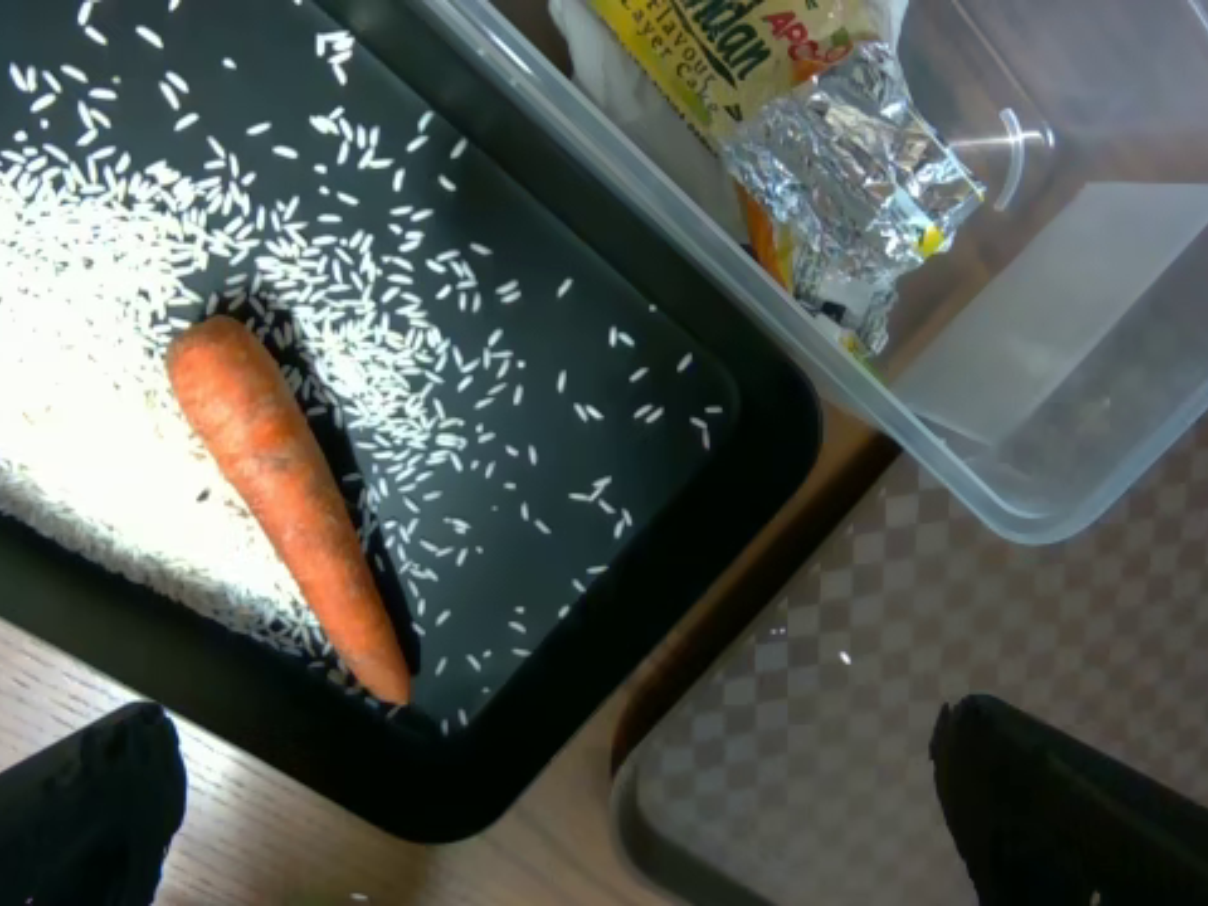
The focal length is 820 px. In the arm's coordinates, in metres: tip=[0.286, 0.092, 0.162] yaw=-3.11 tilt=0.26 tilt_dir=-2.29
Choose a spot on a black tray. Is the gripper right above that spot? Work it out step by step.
Black tray: at (572, 328)
Spot straight below the gripper: (453, 418)
Error right in the picture ≈ 0.038 m
Error up in the picture ≈ 0.028 m
Picture right, in the arm's axes = (cos(yaw), sin(yaw)) = (cos(-3.11), sin(-3.11)) = (-1.000, -0.032)
Picture up, in the arm's axes = (-sin(yaw), cos(yaw)) = (0.032, -1.000)
Move = error right × picture right + error up × picture up = 0.038 × (-1.000, -0.032) + 0.028 × (0.032, -1.000) = (-0.037, -0.029) m
Goal = tip + move = (0.286, 0.092) + (-0.037, -0.029) = (0.249, 0.063) m
Length of the move = √((-0.037)² + (-0.029)²) = 0.047 m
Lined up (within 0.02 m)? 0.047 ≥ 0.02, so no
